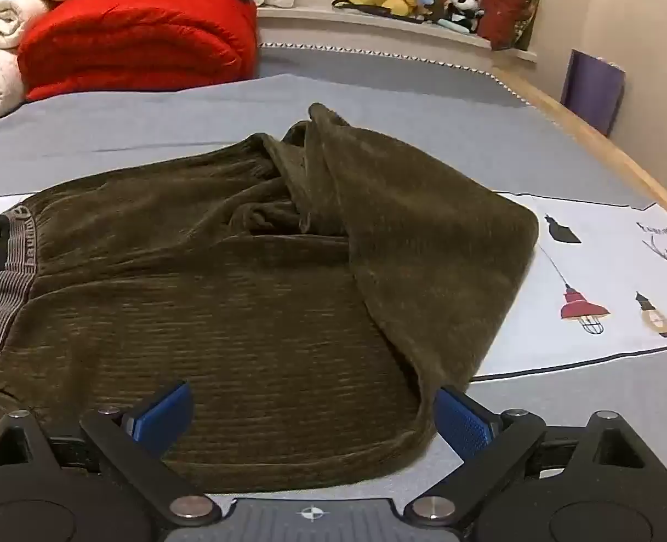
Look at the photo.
distant one of the spot at (305,446), the spot at (241,174):
The spot at (241,174).
the spot at (334,257) z distance from camera:
16 inches.
depth to the spot at (147,328):
12 inches.
camera range to the spot at (340,374):
12 inches.
the spot at (94,239) camera distance:
15 inches.
direct distance the spot at (340,374)–the spot at (241,174):
13 inches.
the spot at (207,117) camera range:
27 inches.
